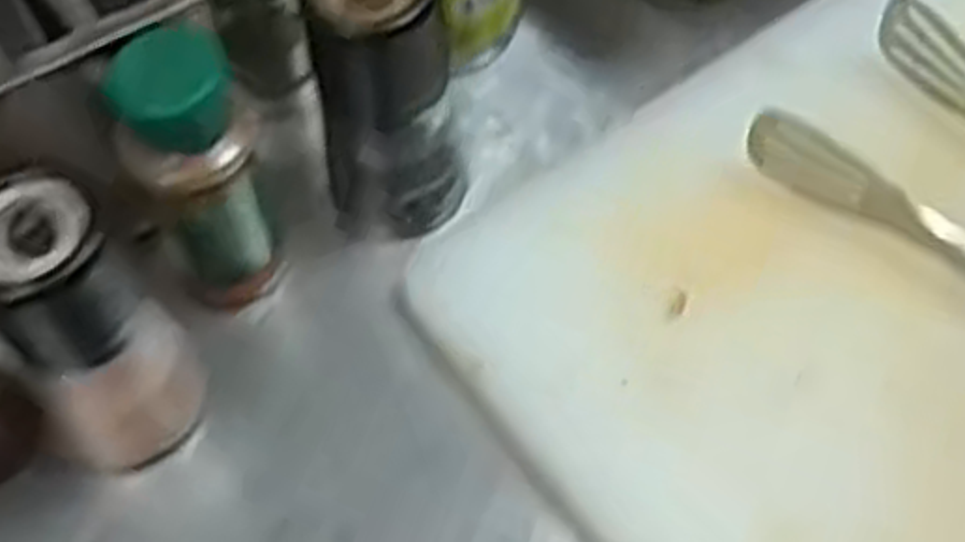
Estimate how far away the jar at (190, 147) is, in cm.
52.1
